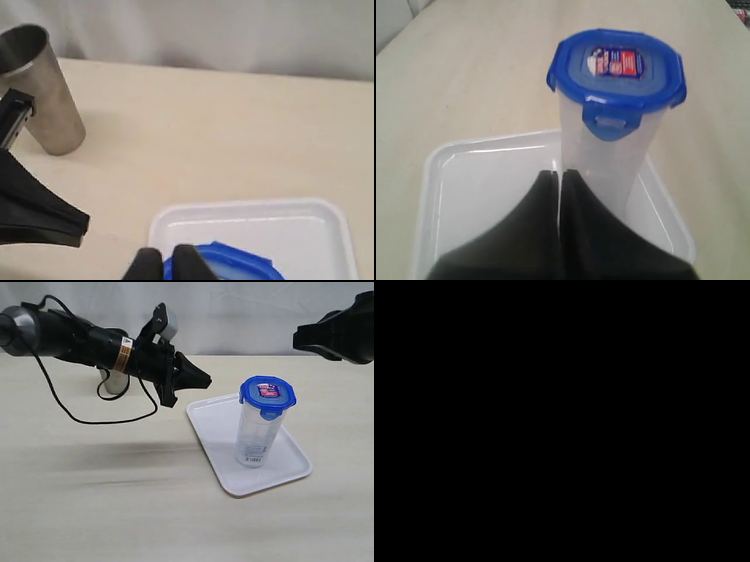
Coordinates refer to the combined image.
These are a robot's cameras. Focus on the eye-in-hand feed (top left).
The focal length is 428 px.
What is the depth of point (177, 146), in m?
0.543
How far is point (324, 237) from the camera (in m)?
0.427
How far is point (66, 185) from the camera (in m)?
0.549
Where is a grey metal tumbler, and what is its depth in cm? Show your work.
Position in the image: (33, 85)
Endpoints: (3, 31), (51, 154)
Apparent size = sqrt((51 - 3)^2 + (154 - 31)^2) = 132 px
True size ≈ 16.2 cm
Depth = focal length * true size / apparent size = 428 * 16.2 / 132 = 52.5 cm
